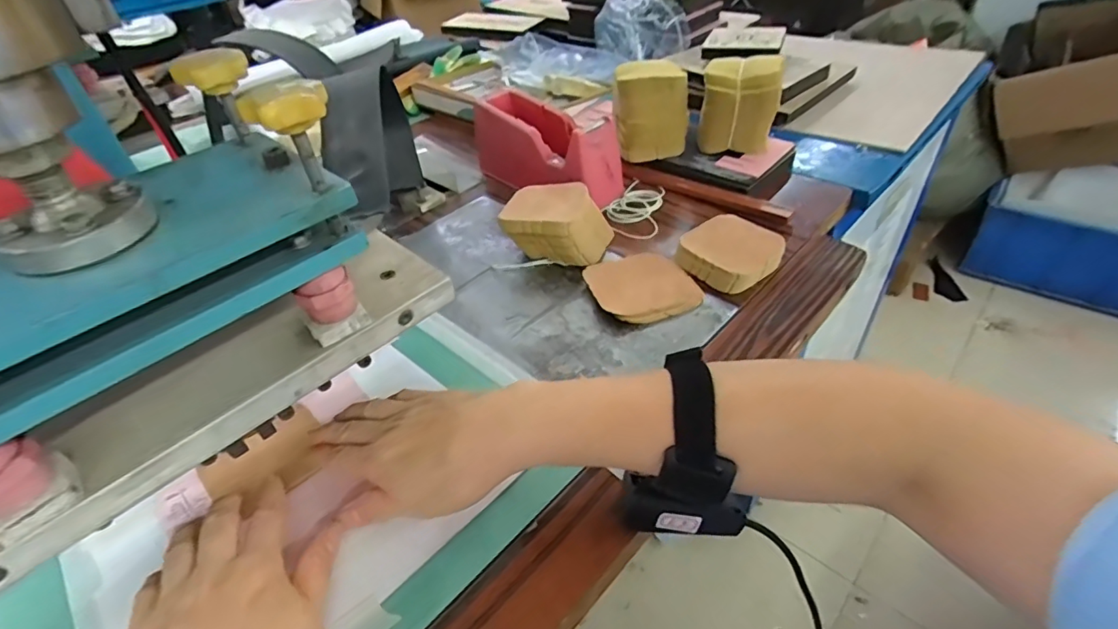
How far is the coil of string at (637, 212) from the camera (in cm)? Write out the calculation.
Edge pixels: (603, 208), (660, 208)
Physical size ≈ 6.6 cm
Size in the image = 660 - 603 = 57 px
Focal length ≈ 530 px
Distance = focal length × physical size / size in the image = 530 × 6.6 / 57 = 61.4 cm
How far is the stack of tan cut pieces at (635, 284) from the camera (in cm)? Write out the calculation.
Edge pixels: (596, 301), (695, 281)
Physical size ≈ 9.4 cm
Size in the image = √((695 - 596)² + (301 - 281)²) = 101 px
Distance = focal length × physical size / size in the image = 530 × 9.4 / 101 = 49.3 cm
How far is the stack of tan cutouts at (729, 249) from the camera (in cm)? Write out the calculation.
Edge pixels: (683, 234), (772, 273)
Physical size ≈ 9.4 cm
Size in the image = √((772 - 683)² + (273 - 234)²) = 97 px
Distance = focal length × physical size / size in the image = 530 × 9.4 / 97 = 51.4 cm
